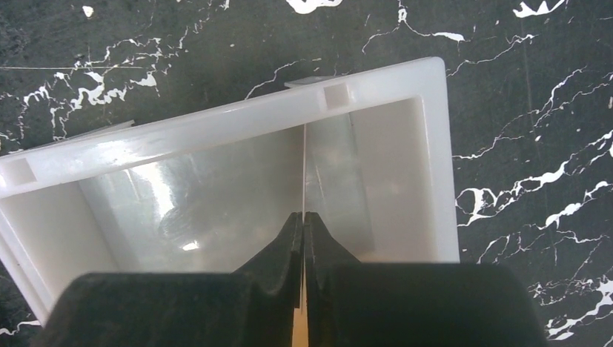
Q1. Is the distance from the camera to point (492, 55) greater than the distance to point (102, 163)?
A1. yes

Q2. Guess how far point (292, 110) is from the lens. No need to be exact.
A2. 91 millimetres

Q3. Give the depth of point (267, 224) relative to the camera. No need to be exact.
A3. 184 millimetres

Q4. For this image, determine the depth of point (70, 15). No need to be exact.
A4. 143 millimetres

Q5. Distance from camera to point (7, 121): does it exceed 70 millimetres?
A5. yes

Q6. What's the depth of point (52, 240) in this frame? No need to be exact.
A6. 135 millimetres

